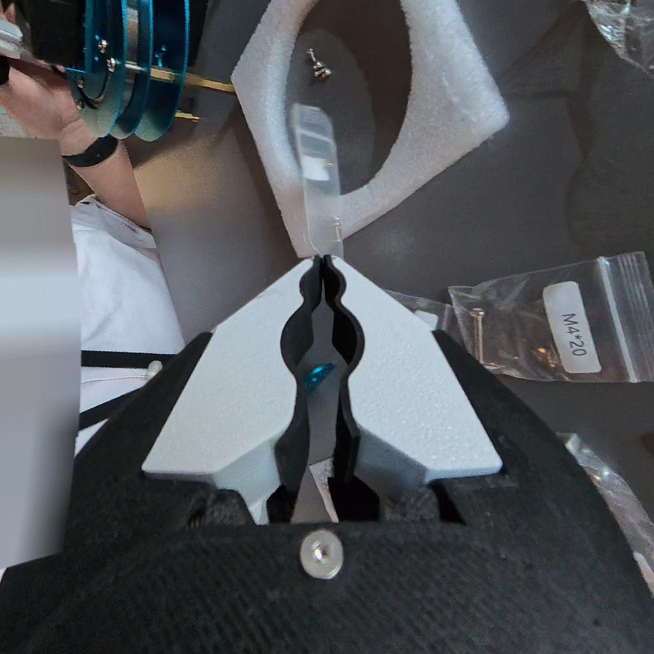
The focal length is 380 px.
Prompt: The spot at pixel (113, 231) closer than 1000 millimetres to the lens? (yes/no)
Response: Yes

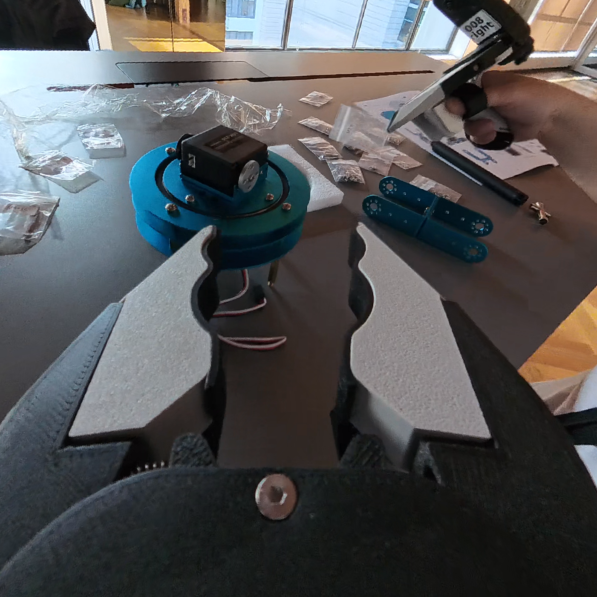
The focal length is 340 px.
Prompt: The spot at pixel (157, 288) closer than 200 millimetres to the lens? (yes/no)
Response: Yes

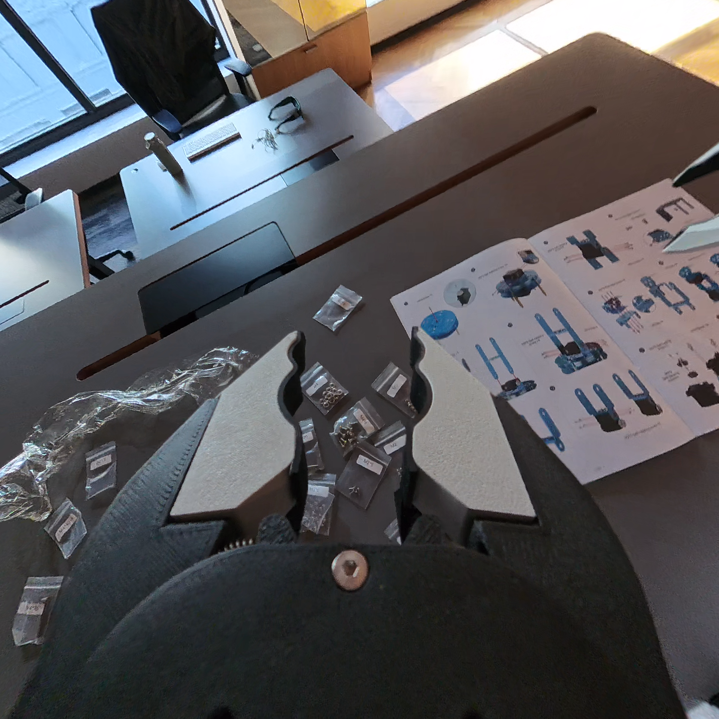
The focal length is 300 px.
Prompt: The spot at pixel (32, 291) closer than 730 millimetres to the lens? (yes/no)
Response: No

